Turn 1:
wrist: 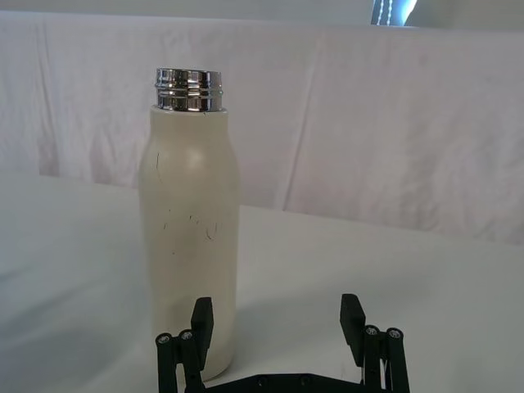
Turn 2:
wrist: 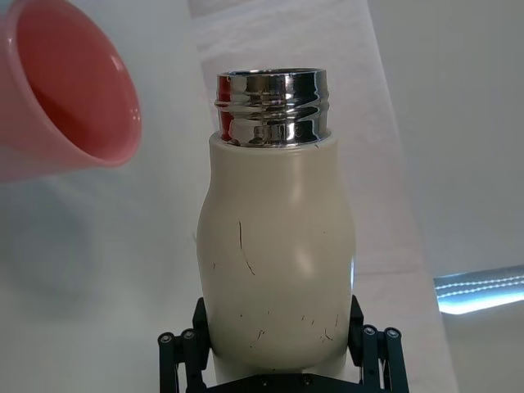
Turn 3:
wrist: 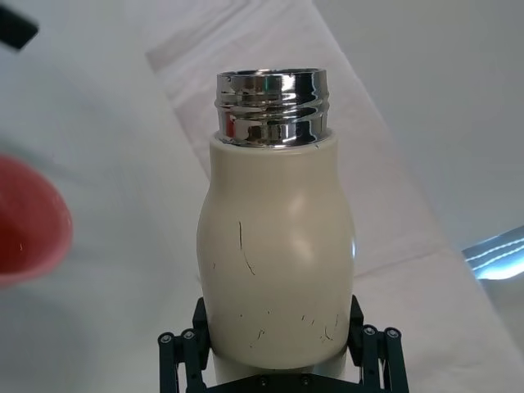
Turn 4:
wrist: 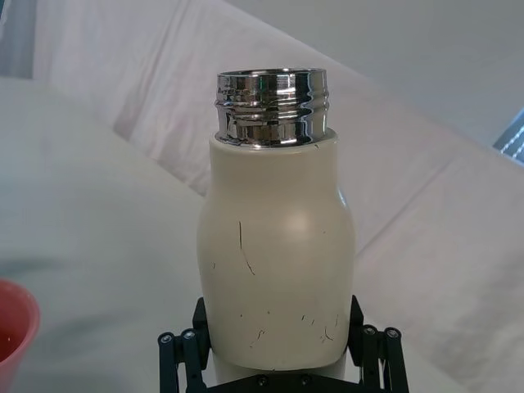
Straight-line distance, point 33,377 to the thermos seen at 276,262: 23.6 cm.
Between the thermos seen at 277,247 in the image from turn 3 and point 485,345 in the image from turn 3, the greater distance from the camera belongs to point 485,345 in the image from turn 3.
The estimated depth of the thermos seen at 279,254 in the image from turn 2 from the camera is 11.6 cm.
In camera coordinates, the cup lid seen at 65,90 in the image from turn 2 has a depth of 15.7 cm.
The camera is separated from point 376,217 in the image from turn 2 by 55.4 cm.
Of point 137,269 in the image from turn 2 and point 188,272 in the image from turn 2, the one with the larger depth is point 188,272 in the image from turn 2.
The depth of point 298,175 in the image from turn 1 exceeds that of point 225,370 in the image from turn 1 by 33.6 cm.
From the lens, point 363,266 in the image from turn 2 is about 55.7 cm away.
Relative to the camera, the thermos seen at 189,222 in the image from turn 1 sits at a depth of 19.5 cm.
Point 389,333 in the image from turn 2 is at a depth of 14.7 cm.
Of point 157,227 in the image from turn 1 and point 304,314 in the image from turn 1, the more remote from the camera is point 304,314 in the image from turn 1.
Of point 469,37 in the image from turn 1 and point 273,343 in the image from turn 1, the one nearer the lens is point 273,343 in the image from turn 1.
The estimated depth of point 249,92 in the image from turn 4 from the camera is 10.6 cm.
